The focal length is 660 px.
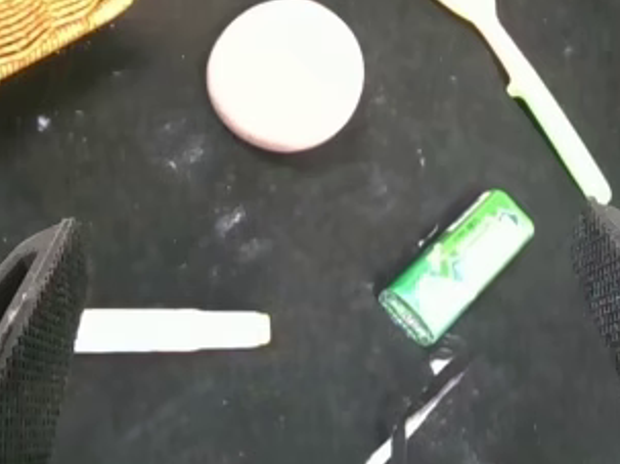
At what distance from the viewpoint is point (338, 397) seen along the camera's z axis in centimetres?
27.8

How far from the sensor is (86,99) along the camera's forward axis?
287 millimetres

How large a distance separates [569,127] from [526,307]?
0.104 metres

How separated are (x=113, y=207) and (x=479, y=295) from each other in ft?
0.570

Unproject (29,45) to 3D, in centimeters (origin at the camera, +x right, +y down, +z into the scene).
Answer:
(-11.8, -7.8, 27.4)

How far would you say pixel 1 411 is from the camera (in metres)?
0.078

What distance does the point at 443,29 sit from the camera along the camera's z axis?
36.8 centimetres

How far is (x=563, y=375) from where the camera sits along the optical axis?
318 millimetres

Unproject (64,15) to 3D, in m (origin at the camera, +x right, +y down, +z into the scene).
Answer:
(-0.103, -0.091, 0.275)

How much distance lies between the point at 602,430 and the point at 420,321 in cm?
10.9

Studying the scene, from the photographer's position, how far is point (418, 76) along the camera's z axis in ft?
1.153

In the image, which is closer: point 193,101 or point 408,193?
point 193,101

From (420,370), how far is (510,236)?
0.253 ft

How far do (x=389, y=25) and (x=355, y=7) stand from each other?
2.1 cm

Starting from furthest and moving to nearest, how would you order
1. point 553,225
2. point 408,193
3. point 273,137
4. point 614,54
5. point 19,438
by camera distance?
1. point 614,54
2. point 553,225
3. point 408,193
4. point 273,137
5. point 19,438

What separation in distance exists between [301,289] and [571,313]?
141 mm

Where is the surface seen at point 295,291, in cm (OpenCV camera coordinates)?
(-0.7, 2.6, 28.8)

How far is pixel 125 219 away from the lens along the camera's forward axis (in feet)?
0.900

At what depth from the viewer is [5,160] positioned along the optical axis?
266 mm

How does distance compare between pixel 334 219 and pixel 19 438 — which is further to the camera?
pixel 334 219

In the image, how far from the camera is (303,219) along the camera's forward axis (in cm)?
30.1

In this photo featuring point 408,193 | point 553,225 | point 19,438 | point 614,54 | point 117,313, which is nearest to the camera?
point 19,438

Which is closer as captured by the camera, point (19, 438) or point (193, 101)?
point (19, 438)
